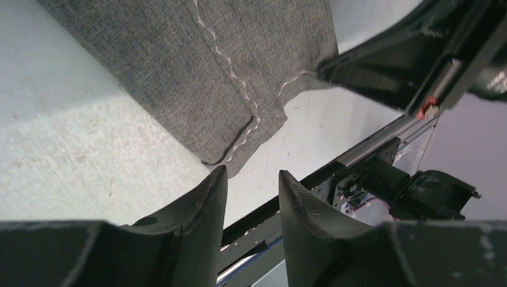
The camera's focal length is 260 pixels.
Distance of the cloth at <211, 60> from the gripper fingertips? 3.8 in
